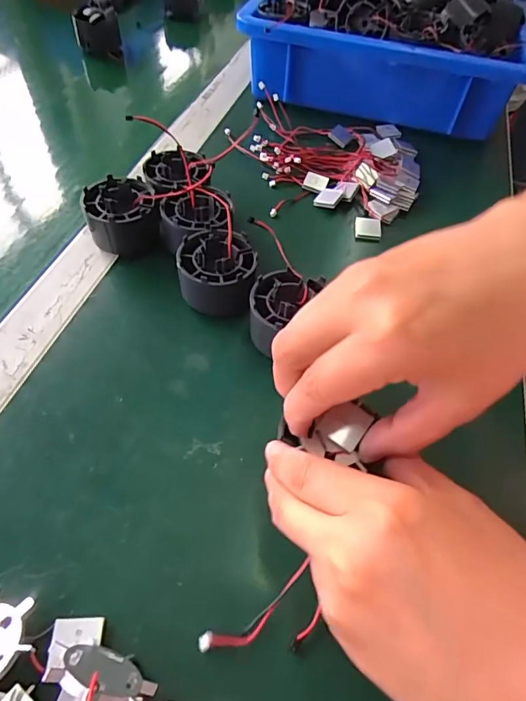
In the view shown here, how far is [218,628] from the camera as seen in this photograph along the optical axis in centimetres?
19.7

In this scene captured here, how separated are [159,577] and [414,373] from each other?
15.3 cm

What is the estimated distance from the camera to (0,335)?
0.938 ft

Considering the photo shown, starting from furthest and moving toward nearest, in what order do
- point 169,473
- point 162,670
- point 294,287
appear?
point 294,287 > point 169,473 > point 162,670

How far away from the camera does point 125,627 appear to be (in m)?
0.197

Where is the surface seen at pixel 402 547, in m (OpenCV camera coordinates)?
(0.044, 0.062, 0.138)

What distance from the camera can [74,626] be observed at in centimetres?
19.3

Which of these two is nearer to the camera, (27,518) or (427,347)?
(427,347)

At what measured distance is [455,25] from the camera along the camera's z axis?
43.2 cm

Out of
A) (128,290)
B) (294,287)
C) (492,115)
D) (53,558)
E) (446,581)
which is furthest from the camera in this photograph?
(492,115)

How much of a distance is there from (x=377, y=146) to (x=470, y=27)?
14.1 cm

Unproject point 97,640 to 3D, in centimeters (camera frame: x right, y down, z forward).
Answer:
(-7.1, 12.5, 19.1)

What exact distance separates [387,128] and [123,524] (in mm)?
454

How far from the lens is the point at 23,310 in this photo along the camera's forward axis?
0.982ft

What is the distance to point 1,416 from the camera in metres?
0.253

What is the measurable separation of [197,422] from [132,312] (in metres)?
0.098

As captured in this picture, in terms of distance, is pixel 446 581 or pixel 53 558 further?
pixel 53 558

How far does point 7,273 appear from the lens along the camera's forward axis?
0.325 m

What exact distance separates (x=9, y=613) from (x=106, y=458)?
7.8cm

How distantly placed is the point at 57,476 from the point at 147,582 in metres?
0.073

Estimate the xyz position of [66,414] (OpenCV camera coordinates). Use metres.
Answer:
(-0.113, 0.037, 0.255)

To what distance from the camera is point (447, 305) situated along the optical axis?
0.152m

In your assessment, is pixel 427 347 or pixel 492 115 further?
pixel 492 115
